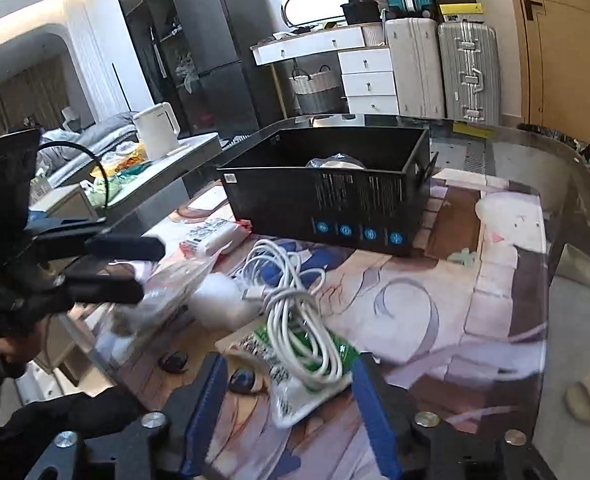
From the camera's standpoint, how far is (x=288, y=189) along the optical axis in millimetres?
260

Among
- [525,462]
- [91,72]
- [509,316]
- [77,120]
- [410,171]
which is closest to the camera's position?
[525,462]

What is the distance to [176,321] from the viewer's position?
23.4 cm

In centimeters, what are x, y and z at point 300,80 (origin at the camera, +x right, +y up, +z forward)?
(4.3, 114.4, 201.2)

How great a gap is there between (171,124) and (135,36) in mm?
2261

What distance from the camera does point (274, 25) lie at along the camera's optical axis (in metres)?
2.166

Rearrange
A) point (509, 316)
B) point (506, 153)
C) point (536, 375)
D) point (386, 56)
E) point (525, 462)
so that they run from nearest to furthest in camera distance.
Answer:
point (525, 462)
point (536, 375)
point (509, 316)
point (506, 153)
point (386, 56)

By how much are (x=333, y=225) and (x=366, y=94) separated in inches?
75.47

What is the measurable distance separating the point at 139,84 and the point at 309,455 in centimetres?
356.4

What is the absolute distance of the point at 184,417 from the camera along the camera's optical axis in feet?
0.239

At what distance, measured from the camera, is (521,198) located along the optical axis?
0.280 metres

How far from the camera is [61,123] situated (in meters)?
3.250

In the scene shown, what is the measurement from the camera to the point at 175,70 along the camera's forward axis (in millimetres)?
2525

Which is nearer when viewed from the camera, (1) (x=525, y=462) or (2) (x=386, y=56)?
(1) (x=525, y=462)

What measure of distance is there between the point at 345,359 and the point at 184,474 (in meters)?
0.128

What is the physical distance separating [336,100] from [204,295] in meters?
2.190

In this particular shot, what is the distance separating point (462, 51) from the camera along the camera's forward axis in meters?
1.333

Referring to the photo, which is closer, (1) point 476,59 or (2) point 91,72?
(1) point 476,59

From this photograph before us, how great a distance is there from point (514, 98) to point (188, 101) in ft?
9.036

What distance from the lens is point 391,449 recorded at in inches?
2.52

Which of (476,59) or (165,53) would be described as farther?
(165,53)

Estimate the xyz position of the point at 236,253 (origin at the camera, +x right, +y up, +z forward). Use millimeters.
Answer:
(-56, -12, 296)

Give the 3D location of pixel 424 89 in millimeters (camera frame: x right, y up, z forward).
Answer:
(777, 940, 1622)
